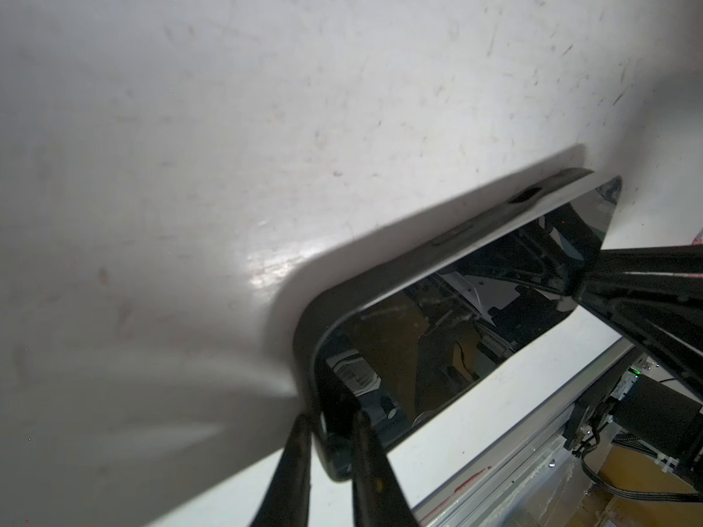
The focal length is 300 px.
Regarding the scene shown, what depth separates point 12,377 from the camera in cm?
4.8

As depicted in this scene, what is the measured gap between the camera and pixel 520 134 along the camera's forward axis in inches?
4.03

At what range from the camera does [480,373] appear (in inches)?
4.95

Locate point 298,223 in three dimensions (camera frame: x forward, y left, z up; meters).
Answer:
(0.068, 0.012, 0.009)

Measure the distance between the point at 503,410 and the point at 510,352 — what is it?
9.8cm

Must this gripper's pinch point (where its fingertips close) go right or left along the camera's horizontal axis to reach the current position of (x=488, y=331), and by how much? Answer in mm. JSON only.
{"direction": "right", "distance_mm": 59}

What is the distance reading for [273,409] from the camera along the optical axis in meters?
0.09

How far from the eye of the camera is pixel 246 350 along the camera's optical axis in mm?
74

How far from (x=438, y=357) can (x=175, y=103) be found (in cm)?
9.9

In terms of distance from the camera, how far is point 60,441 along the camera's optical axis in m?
0.06

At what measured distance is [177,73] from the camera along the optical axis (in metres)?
0.04

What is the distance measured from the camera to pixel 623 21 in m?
0.11

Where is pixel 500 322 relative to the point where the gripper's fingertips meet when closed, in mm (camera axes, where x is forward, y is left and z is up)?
(25, -65, 28)

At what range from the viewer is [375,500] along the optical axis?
0.209 feet

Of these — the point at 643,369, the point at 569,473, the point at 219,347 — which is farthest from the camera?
the point at 569,473

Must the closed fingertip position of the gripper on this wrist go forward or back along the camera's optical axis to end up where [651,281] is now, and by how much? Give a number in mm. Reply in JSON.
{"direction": "forward", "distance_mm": 33}

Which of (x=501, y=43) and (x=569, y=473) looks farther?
(x=569, y=473)

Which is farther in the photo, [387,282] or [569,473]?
[569,473]

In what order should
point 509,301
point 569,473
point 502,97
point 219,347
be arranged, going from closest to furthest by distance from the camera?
point 219,347, point 502,97, point 509,301, point 569,473

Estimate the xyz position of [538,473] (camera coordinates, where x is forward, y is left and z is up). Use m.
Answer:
(0.325, -0.191, -0.202)

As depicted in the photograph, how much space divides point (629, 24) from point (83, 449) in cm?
20.8

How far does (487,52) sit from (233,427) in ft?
0.38

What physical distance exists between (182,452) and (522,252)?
0.12m

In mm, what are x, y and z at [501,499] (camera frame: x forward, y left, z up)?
(280, -133, -197)

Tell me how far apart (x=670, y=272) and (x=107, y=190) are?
7.40 inches

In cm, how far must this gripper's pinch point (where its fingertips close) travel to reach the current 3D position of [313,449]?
1.6

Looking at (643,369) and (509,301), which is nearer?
(509,301)
